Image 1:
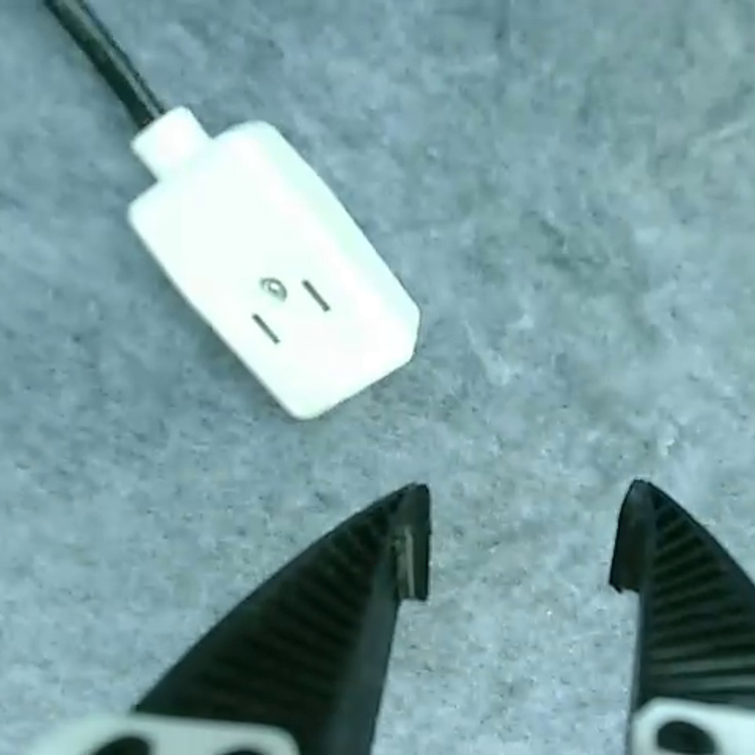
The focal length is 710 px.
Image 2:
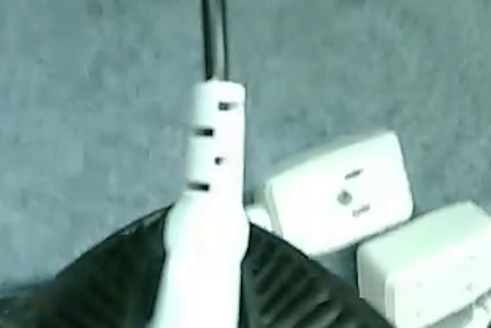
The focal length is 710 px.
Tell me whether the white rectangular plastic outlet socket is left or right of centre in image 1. left
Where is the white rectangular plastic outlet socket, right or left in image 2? right
